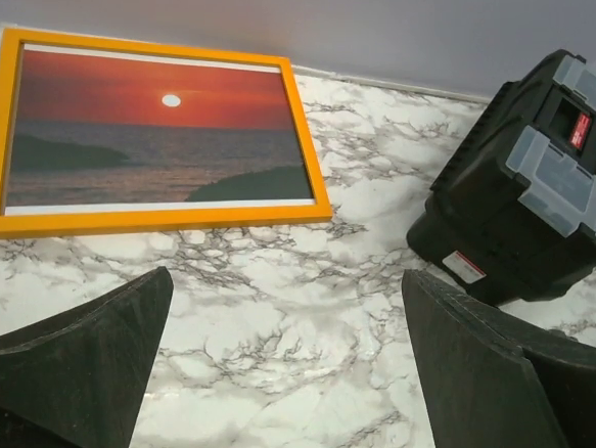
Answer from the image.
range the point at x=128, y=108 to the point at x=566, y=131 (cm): 62.9
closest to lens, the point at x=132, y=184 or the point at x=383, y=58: point at x=132, y=184
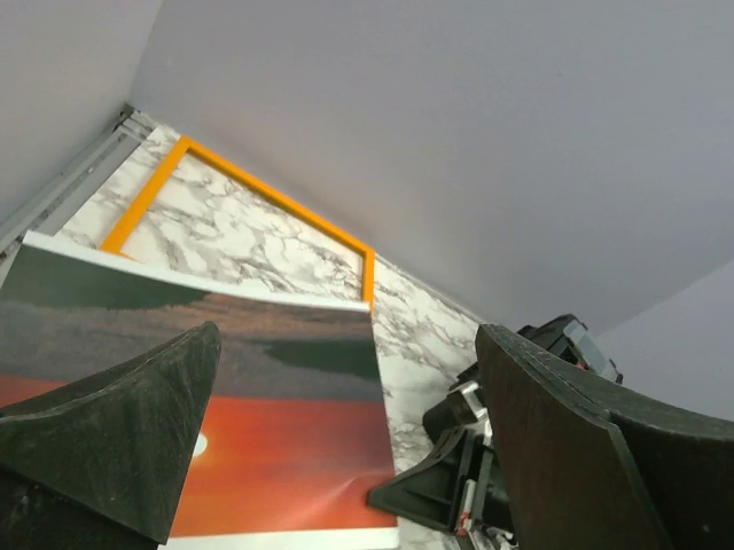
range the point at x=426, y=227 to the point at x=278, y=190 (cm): 32.2
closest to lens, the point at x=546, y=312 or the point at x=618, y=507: point at x=618, y=507
